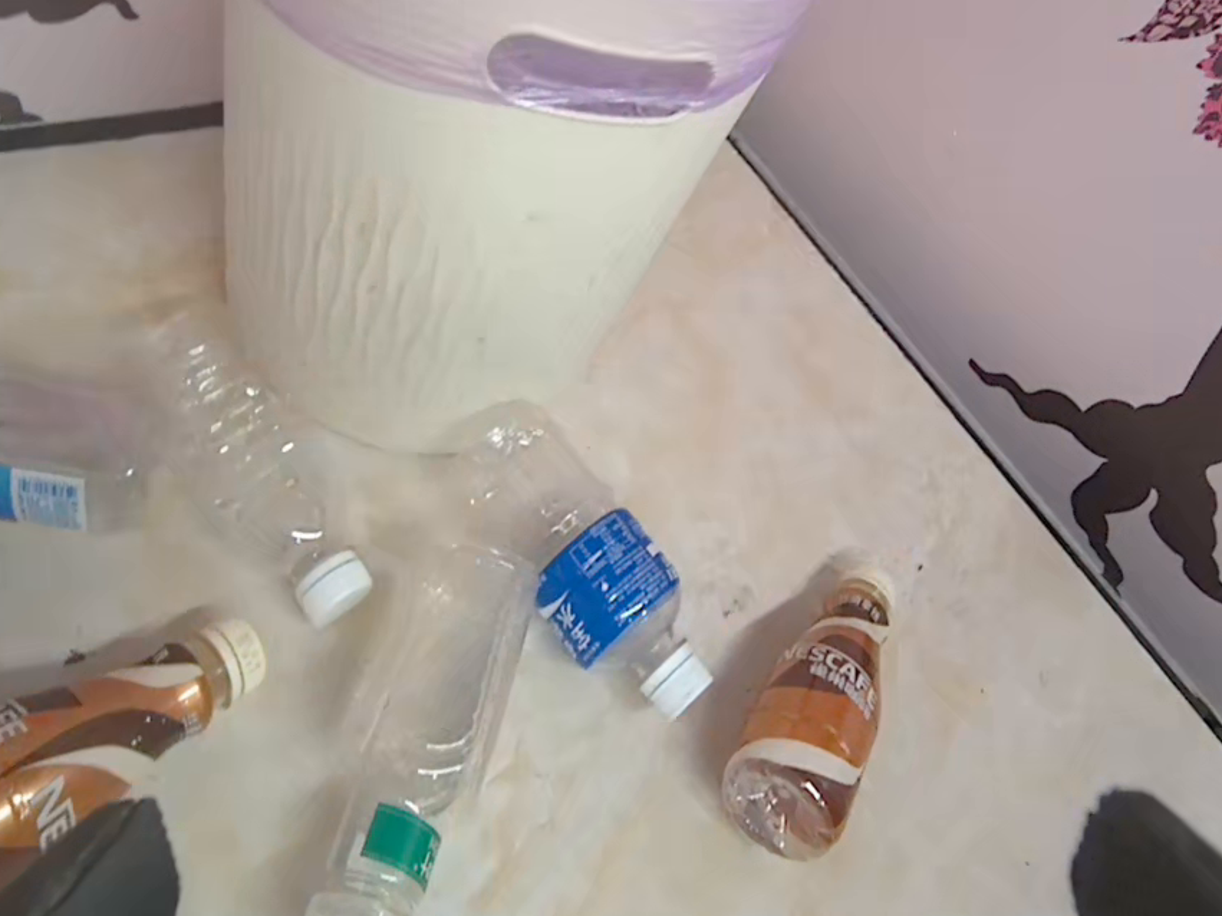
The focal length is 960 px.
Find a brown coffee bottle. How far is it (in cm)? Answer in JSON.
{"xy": [807, 715], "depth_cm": 45.6}
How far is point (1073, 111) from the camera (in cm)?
68.0
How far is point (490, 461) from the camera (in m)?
0.549
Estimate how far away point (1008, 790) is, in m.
0.540
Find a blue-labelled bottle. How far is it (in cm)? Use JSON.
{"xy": [603, 587], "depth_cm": 46.1}
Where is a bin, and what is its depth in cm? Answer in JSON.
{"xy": [418, 264], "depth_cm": 41.8}
